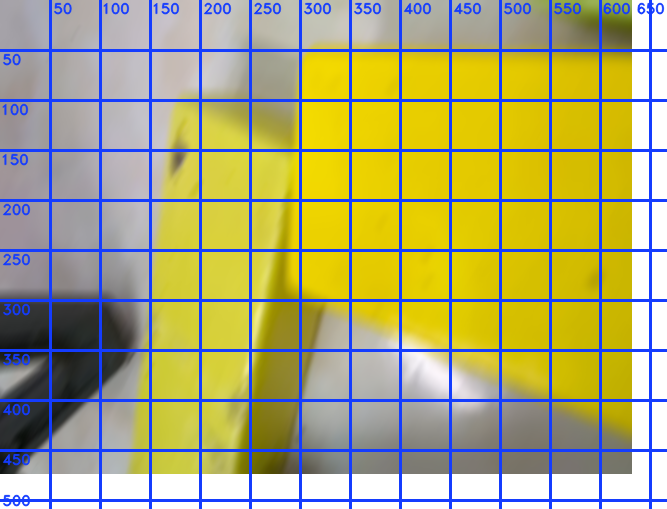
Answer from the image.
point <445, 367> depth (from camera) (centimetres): 7.6
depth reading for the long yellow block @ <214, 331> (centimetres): 8.2
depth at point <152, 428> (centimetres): 9.7
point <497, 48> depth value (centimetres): 6.5
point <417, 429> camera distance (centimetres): 8.1
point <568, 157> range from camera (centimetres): 4.8
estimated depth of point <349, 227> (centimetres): 6.5
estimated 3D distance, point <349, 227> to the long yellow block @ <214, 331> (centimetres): 3.0
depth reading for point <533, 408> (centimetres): 6.9
